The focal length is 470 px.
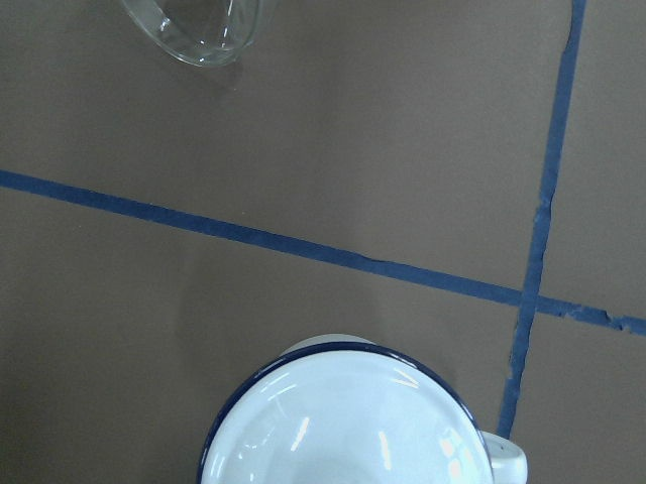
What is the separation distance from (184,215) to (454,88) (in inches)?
7.17

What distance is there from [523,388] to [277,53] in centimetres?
25.0

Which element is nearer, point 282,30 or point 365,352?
point 365,352

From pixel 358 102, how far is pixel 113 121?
0.493 ft

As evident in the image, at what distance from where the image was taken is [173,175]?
28.3 centimetres

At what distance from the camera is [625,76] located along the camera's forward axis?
0.949 feet

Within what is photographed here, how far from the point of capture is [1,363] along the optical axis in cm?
27.3

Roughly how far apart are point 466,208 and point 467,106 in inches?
2.49

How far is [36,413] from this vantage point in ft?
0.89

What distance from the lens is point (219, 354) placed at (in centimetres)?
27.4

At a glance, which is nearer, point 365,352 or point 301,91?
point 365,352

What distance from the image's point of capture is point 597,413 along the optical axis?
0.891ft

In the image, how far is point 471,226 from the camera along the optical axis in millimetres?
281

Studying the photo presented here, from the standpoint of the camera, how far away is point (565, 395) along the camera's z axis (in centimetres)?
27.3

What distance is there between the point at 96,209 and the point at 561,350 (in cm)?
28.9

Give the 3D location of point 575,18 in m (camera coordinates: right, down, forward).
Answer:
(0.159, -0.142, 0.293)

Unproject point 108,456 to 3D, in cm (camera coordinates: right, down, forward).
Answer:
(-12.4, 12.3, 26.9)

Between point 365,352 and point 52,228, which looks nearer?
point 365,352

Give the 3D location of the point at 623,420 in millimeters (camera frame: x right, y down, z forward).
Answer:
(175, 103, 271)

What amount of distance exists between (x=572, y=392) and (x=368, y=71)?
22.7 centimetres

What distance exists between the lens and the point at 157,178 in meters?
0.28
